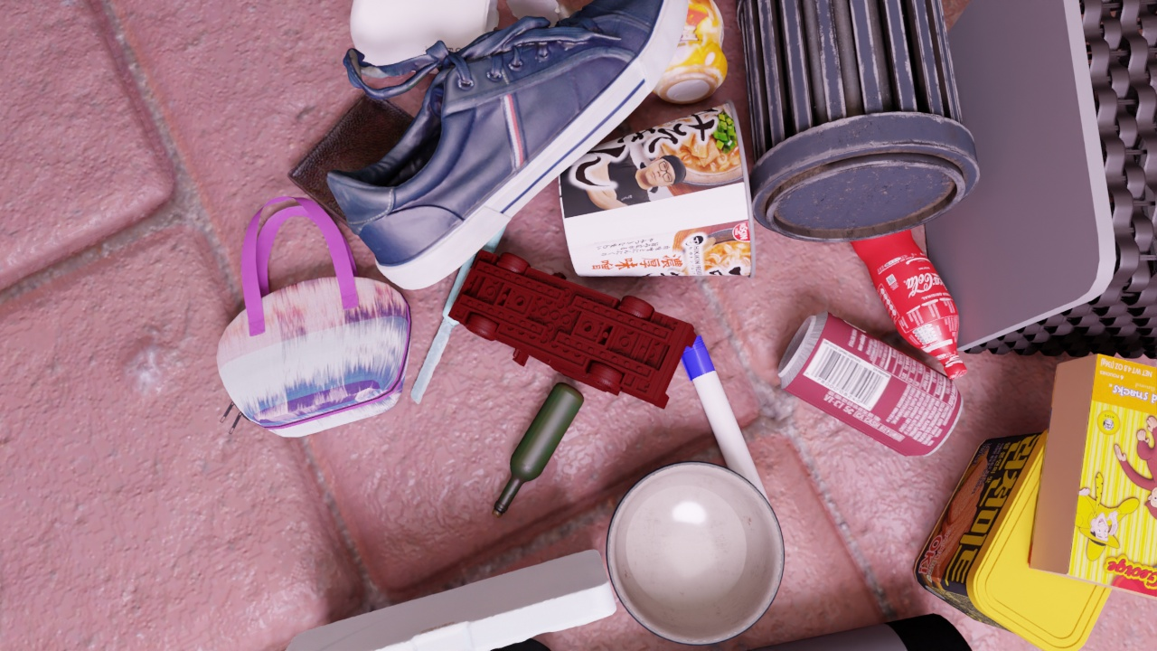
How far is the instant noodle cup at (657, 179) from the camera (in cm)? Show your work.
Opposite edges: (558, 192), (750, 192)
Physical size ≈ 13.5 cm
Size in pixels = 750 − 558 = 192 px
Focal length ≈ 830 px
Distance from the camera = focal length × physical size / size in pixels = 830 × 13.5 / 192 = 58.4 cm
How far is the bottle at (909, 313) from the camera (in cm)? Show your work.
Opposite edges: (882, 236), (958, 377)
Physical size ≈ 11.4 cm
Size in pixels = √((958 − 882)² + (377 − 236)²) = 160 px
Distance from the camera = focal length × physical size / size in pixels = 830 × 11.4 / 160 = 59.1 cm
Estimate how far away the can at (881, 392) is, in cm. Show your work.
Opposite edges: (790, 341), (951, 431)
Physical size ≈ 13.0 cm
Size in pixels = √((951 − 790)² + (431 − 341)²) = 184 px
Distance from the camera = focal length × physical size / size in pixels = 830 × 13.0 / 184 = 58.6 cm
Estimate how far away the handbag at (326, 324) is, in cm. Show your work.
Opposite edges: (300, 197), (300, 436)
Physical size ≈ 17.2 cm
Size in pixels = 436 − 197 = 239 px
Distance from the camera = focal length × physical size / size in pixels = 830 × 17.2 / 239 = 59.7 cm
